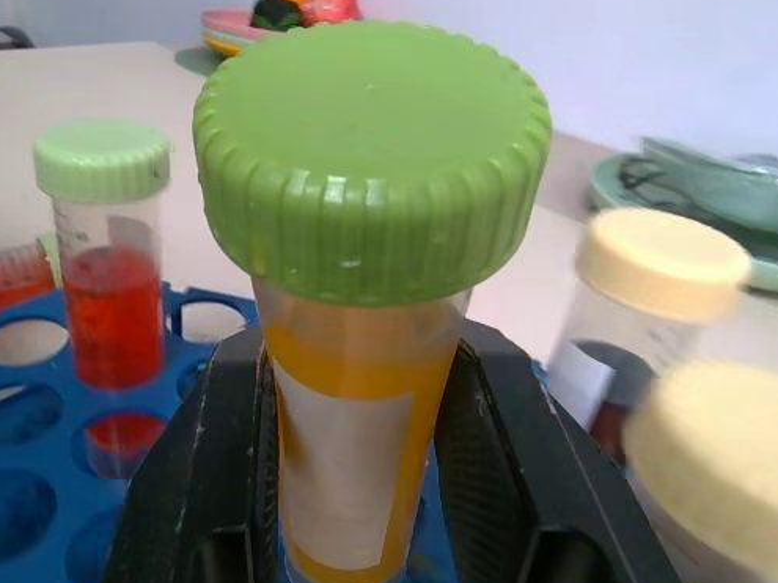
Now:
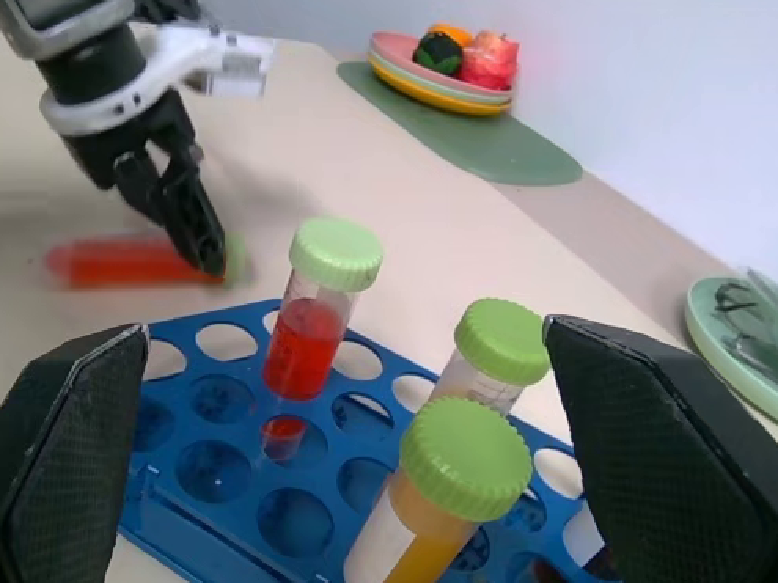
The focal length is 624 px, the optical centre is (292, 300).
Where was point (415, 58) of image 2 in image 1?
[253, 24]
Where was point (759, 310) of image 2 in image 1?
[664, 179]
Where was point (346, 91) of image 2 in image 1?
[186, 74]
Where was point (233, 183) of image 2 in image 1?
hidden
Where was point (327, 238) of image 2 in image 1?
[87, 140]
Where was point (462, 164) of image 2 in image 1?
hidden
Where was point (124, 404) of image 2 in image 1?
on the gripper
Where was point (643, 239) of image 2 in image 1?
hidden
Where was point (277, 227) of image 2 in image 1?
hidden
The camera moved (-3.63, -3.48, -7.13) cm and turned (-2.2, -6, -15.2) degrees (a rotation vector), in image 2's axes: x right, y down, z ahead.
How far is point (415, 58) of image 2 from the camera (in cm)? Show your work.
In image 1: (253, 24)
Lens distortion: small
Without the rotation = (253, 24) rotated by (2.2, 6, 15.2) degrees = (396, 2)
Shift in y = 2 - 58 = -56 px
Pixels from centre = 2 - 300 = -298 px
Depth = (focal length * move down - pixels from centre * move ahead) / shift = (624 * (-3.48) - (-298) * (-7.13)) / (-56) = (-2171.52 - 2124.74) / (-56) = -4296.26 / (-56) = 76.7 cm
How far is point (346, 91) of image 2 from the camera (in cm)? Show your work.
In image 1: (186, 74)
Lens distortion: small
Without the rotation = (186, 74) rotated by (2.2, 6, 15.2) degrees = (317, 37)
Shift in y = 37 - 91 = -54 px
Pixels from centre = 37 - 300 = -263 px
Depth = (focal length * move down - pixels from centre * move ahead) / shift = (624 * (-3.48) - (-263) * (-7.13)) / (-54) = (-2171.52 - 1875.19) / (-54) = -4046.71 / (-54) = 74.9 cm
